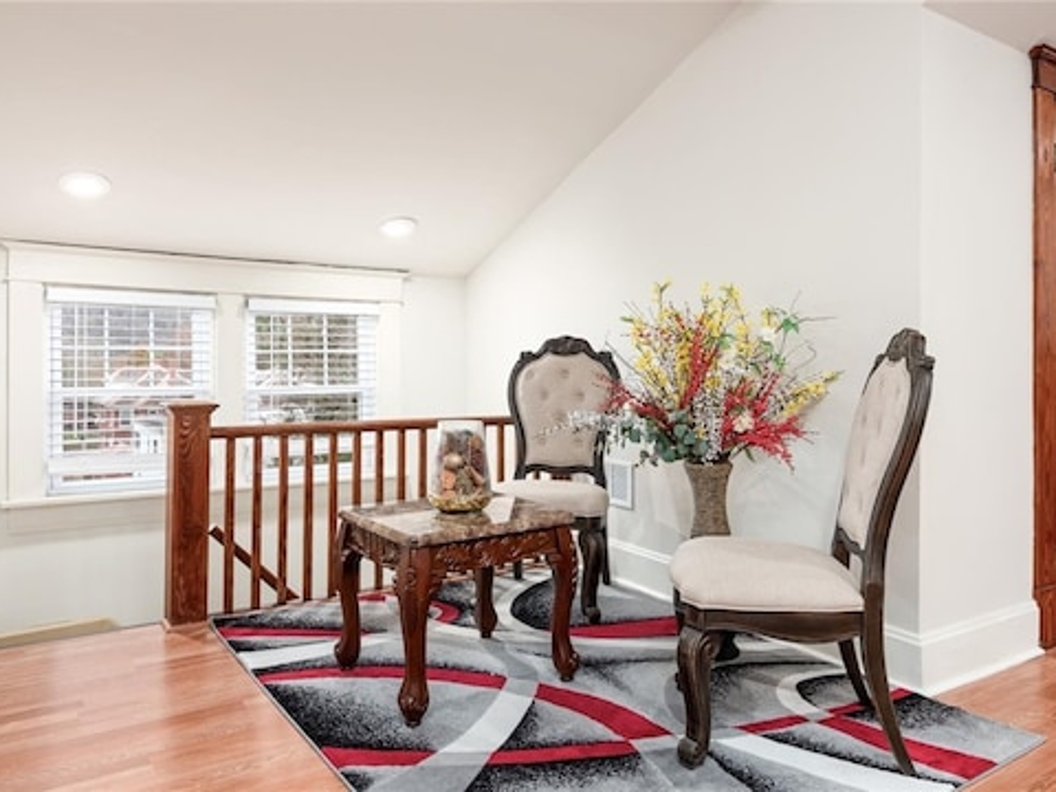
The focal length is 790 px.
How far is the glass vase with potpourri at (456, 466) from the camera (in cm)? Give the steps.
Endpoints: (459, 419), (459, 513)
Real size ≈ 31.1 cm
Size in the image = 513 − 419 = 94 px
Distance = focal length × real size ÷ size in the image = 790 × 31.1 ÷ 94 = 261.4 cm
